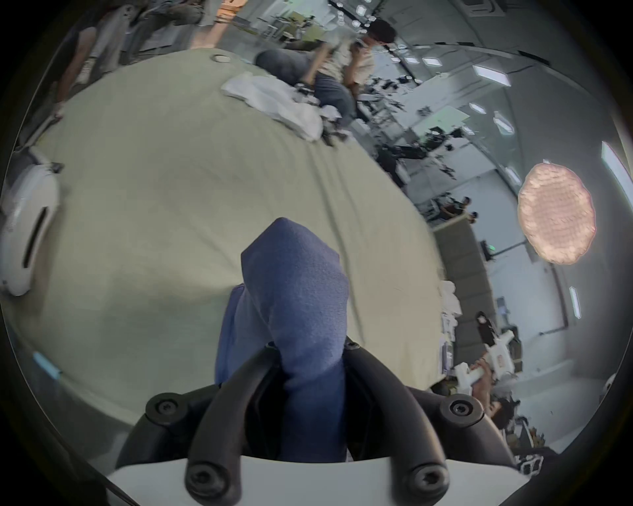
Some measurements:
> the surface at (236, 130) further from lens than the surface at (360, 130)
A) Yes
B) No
B)
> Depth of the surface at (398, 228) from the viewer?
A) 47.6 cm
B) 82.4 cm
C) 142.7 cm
B)
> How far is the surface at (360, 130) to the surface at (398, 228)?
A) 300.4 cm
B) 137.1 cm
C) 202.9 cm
A)
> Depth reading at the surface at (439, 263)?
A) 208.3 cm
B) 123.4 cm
B)
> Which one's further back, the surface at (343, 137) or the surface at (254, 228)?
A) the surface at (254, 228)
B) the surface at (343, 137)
B)
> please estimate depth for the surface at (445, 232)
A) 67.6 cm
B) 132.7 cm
B)
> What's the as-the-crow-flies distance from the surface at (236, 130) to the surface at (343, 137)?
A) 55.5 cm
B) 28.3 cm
A)
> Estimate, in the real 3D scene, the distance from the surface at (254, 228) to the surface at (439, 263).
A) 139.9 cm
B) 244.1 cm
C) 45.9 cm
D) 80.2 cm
A)
